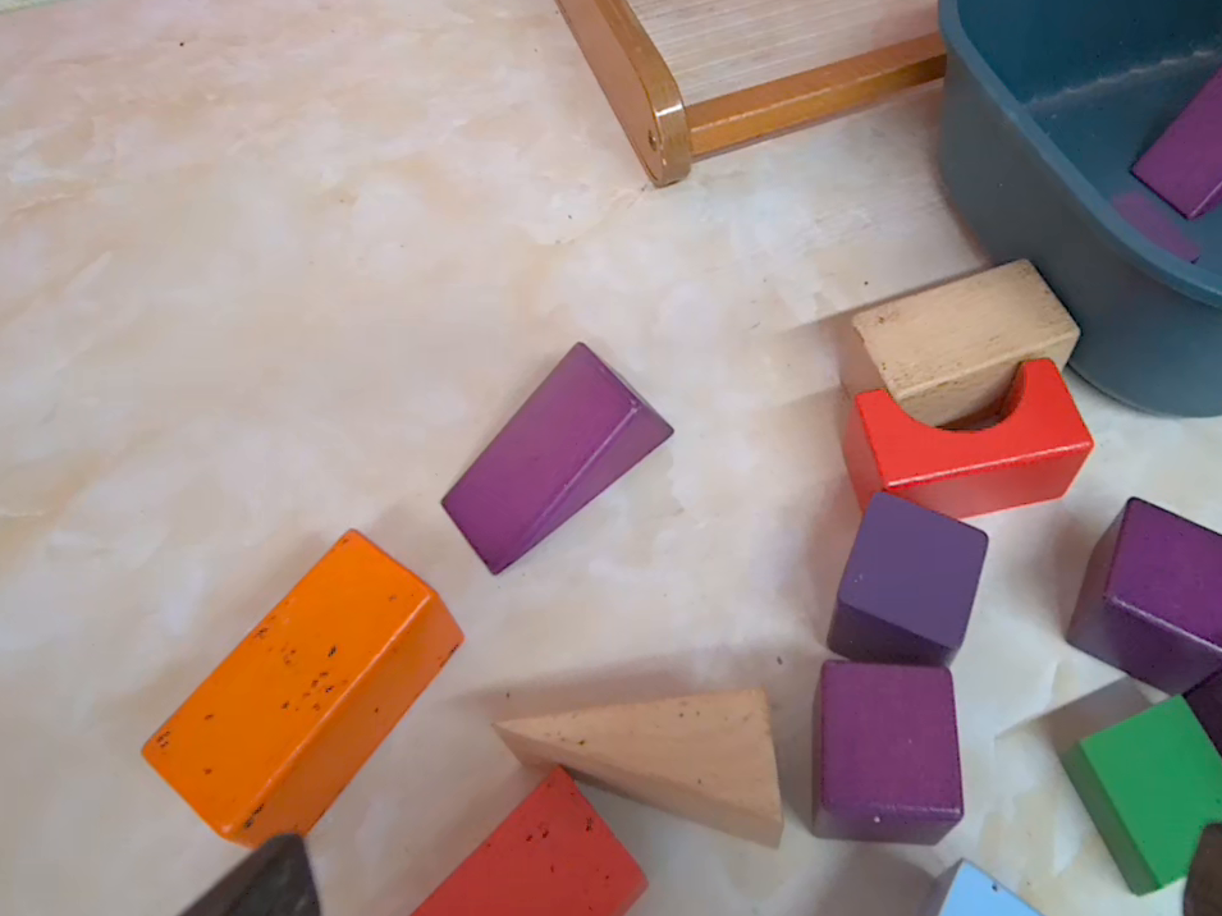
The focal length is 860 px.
The breadth of the orange block at (x=289, y=714) is about 4 centimetres.
The camera sees the plain wood block at (x=682, y=752) at a depth of 18 centimetres.
The dark purple cube at (x=912, y=571) appears at a camera distance of 20 centimetres.
